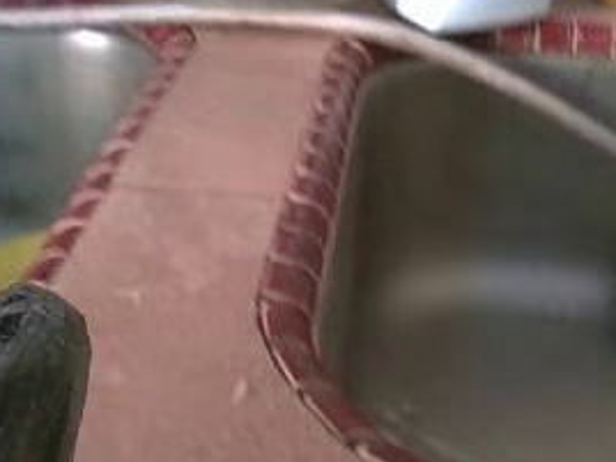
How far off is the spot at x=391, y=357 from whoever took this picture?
485 mm.
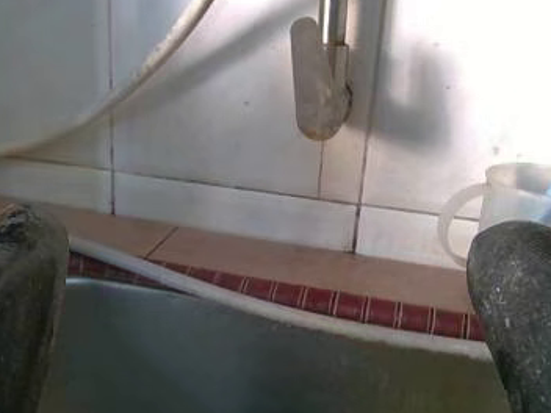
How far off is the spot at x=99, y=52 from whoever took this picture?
451 mm.
